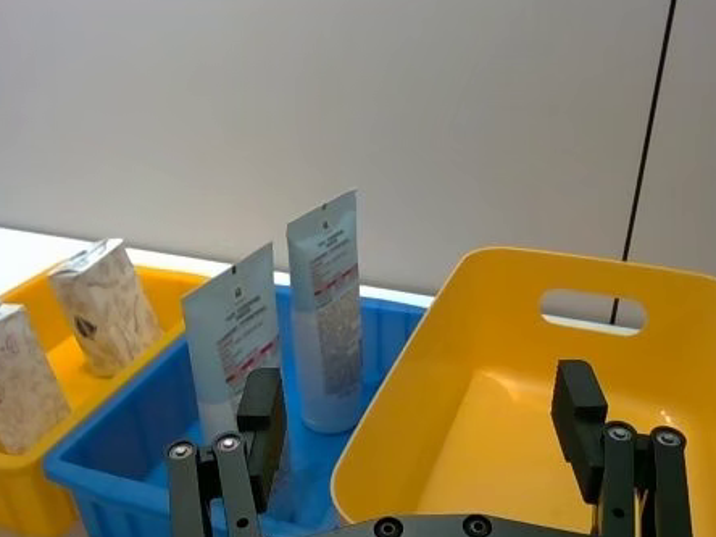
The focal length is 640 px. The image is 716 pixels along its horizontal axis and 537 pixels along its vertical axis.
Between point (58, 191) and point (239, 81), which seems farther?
point (58, 191)

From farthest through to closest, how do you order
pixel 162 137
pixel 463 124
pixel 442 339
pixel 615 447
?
pixel 162 137 → pixel 463 124 → pixel 442 339 → pixel 615 447

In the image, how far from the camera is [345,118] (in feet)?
1.98

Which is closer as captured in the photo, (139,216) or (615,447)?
(615,447)

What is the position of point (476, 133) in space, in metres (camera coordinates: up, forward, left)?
(0.120, 0.568, -0.106)

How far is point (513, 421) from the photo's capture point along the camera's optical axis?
44.7 centimetres

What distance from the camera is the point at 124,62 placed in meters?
0.66

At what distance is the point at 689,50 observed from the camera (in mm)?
478

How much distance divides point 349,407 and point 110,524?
168mm

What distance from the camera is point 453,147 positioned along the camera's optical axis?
0.58 meters

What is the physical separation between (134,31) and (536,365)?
49.6cm

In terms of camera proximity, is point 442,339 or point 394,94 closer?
point 442,339

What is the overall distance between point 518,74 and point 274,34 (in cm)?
22.3

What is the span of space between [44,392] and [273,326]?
186 mm

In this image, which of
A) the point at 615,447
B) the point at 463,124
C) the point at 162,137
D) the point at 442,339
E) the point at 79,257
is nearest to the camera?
the point at 615,447

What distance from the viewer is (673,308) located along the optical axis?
39.7 centimetres

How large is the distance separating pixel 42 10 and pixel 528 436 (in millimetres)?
623

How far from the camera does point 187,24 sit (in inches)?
24.39

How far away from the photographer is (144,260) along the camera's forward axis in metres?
0.75

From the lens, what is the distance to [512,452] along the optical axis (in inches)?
16.61

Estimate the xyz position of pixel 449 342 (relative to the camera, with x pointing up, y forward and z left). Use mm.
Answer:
(-51, 432, -63)

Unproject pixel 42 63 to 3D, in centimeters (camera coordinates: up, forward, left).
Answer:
(21.5, 69.8, 33.1)

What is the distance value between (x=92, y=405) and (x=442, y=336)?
22.1 centimetres
